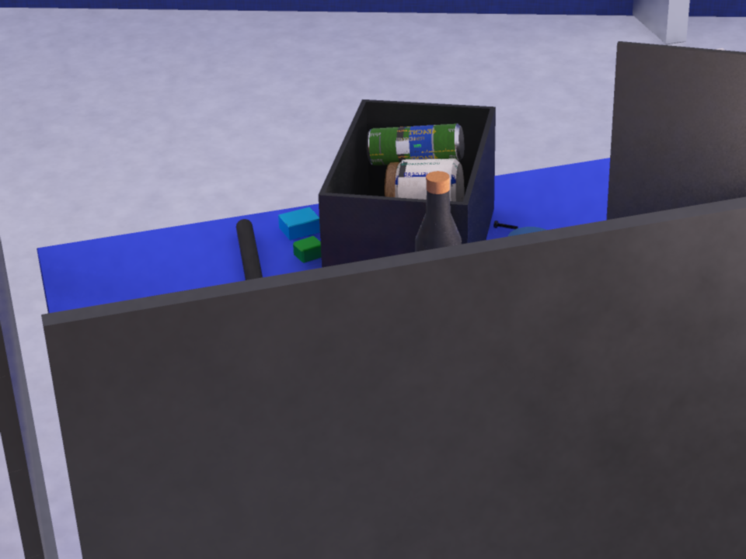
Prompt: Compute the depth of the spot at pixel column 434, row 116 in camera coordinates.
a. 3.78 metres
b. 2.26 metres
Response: b

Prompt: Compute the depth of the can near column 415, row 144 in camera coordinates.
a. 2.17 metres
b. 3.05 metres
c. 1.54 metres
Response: a

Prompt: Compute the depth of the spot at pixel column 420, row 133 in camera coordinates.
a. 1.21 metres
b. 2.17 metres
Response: b

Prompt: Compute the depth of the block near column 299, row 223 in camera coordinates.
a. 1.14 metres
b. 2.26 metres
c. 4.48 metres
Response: b

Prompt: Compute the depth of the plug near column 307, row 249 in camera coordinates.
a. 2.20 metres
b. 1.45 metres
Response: a

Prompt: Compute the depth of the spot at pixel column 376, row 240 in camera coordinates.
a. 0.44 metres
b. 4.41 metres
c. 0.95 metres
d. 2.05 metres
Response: d

